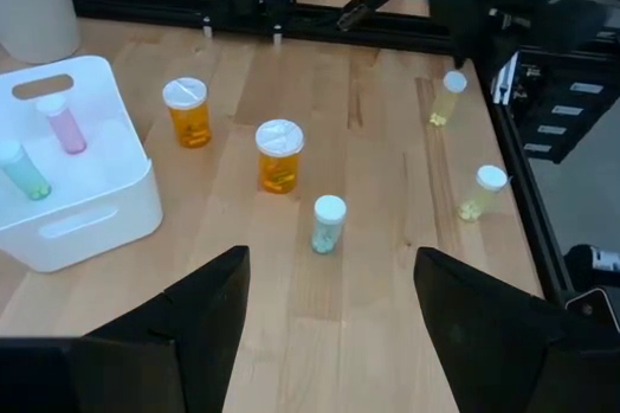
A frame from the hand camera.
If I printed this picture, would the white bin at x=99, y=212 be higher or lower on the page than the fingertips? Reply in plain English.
In the picture, the white bin at x=99, y=212 appears higher than the fingertips.
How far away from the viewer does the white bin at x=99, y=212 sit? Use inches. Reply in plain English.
I'd say 12.2 inches.
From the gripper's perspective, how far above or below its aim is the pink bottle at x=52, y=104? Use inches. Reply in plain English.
Estimate: 0.8 inches up.
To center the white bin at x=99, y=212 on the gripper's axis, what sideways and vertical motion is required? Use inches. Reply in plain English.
Shift 6.7 inches left and 2.2 inches down.
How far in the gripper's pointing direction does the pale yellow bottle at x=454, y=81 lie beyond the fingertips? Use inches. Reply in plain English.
14.4 inches ahead.
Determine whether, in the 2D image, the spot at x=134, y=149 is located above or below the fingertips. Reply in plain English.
The spot at x=134, y=149 appears above the fingertips in the 2D image.
